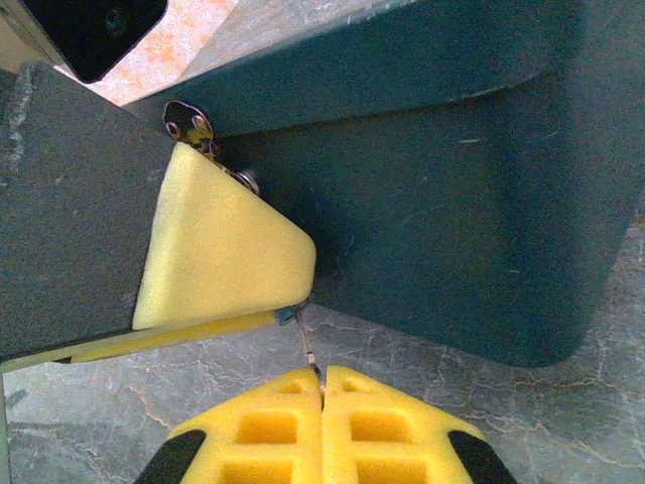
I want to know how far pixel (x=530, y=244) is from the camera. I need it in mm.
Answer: 67 millimeters
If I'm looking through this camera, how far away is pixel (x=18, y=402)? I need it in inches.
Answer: 13.3 inches
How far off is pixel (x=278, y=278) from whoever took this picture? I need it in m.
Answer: 0.086 meters
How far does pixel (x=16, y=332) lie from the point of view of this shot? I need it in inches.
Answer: 2.5 inches
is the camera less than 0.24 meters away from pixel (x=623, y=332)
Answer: Yes
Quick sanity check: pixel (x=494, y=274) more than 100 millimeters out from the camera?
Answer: No
